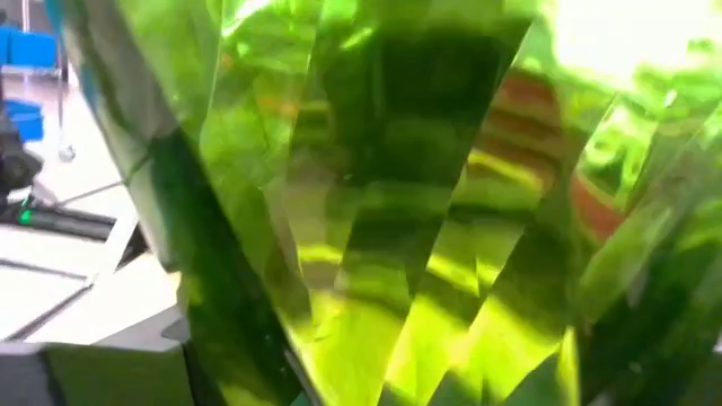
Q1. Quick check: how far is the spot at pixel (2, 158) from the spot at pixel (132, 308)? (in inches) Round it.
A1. 12 in.

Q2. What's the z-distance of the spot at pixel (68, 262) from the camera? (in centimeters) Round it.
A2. 51 cm.

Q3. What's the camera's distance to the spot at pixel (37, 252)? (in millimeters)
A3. 510 mm.

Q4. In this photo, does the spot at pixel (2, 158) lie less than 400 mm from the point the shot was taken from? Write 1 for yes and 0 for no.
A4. 0

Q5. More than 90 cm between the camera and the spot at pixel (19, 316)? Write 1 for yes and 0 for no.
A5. 0

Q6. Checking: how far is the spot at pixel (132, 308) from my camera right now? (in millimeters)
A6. 446 mm.

